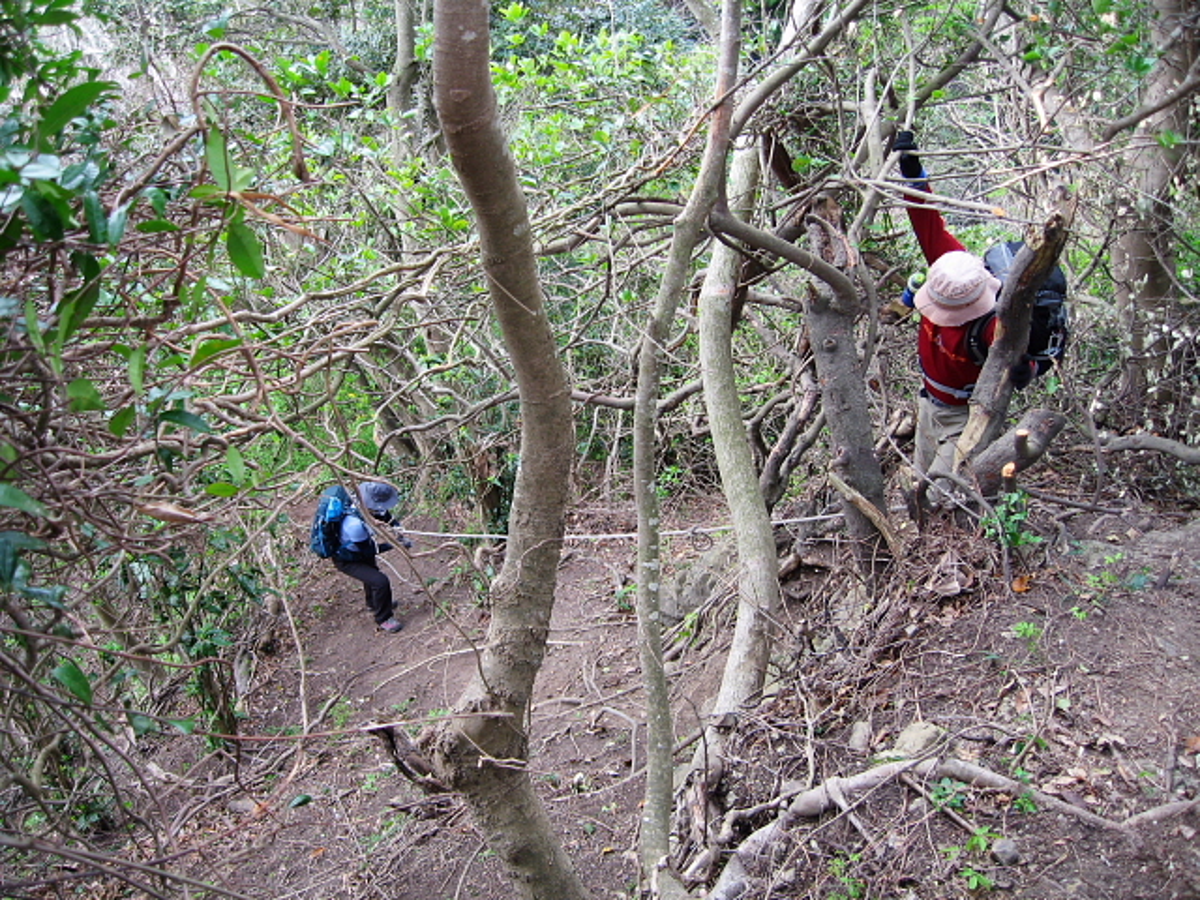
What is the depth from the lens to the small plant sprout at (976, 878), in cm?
281.4
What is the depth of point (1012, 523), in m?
3.91
